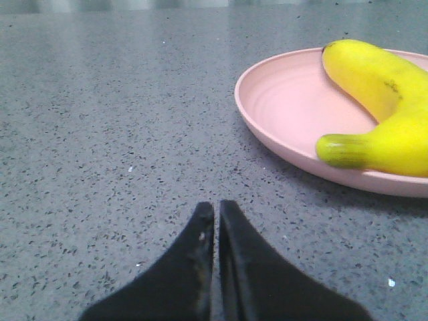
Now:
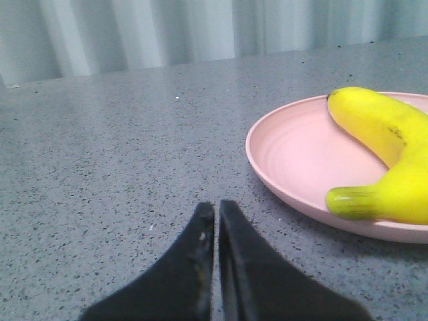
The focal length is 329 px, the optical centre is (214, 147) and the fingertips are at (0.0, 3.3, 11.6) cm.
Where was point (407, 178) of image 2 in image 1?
[402, 129]
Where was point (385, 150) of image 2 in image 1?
[378, 104]
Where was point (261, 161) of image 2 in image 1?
[249, 110]
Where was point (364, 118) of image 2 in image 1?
[360, 72]
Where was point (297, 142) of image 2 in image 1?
[287, 93]
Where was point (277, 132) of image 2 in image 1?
[267, 83]
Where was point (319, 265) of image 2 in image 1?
[301, 213]
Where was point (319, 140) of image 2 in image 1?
[310, 93]
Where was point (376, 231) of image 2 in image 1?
[363, 182]
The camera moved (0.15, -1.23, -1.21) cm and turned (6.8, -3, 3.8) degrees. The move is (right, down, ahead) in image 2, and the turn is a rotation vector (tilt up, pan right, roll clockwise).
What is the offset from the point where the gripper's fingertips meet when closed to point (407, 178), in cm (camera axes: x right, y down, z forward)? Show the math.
In image 1: (402, 129)
Lens distortion: small
Corrected for the turn = (402, 129) rotated by (-6.8, 3, -3.8) degrees = (425, 155)
Shift in y = 155 - 178 = -23 px
Pixels from centre = 155 - 147 = 8 px
Depth = (focal length · move down - pixels from centre · move ahead) / shift = (329 · (-1.23) - 8 · (-1.21)) / (-23) = (-404.67 - (-9.68)) / (-23) = -394.99 / (-23) = 17.2 cm
Right of the camera = (x - centre x) · depth / focal length = (407 - 214) · 17.2 / 329 = 10.1 cm
Down from the camera = (y - centre y) · depth / focal length = (178 - 147) · 17.2 / 329 = 1.6 cm
From the fingertips = (right, down, depth) - fingertips = (10.1, 1.6, 17.2) - (0.0, 3.3, 11.6) = (10.1, -1.7, 5.6) cm
Between the fingers? no
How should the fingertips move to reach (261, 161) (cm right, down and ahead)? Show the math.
In image 1: (249, 110)
Lens distortion: small
Corrected for the turn = (249, 110) rotated by (-6.8, 3, -3.8) degrees = (265, 146)
Shift in y = 146 - 161 = -15 px
Pixels from centre = 146 - 147 = -1 px
Depth = (focal length · move down - pixels from centre · move ahead) / shift = (329 · (-1.23) - (-1) · (-1.21)) / (-15) = (-404.67 - 1.21) / (-15) = -405.88 / (-15) = 27.1 cm
Right of the camera = (x - centre x) · depth / focal length = (261 - 214) · 27.1 / 329 = 3.9 cm
Down from the camera = (y - centre y) · depth / focal length = (161 - 147) · 27.1 / 329 = 1.2 cm
From the fingertips = (right, down, depth) - fingertips = (3.9, 1.2, 27.1) - (0.0, 3.3, 11.6) = (3.9, -2.1, 15.5) cm
Between the fingers? no
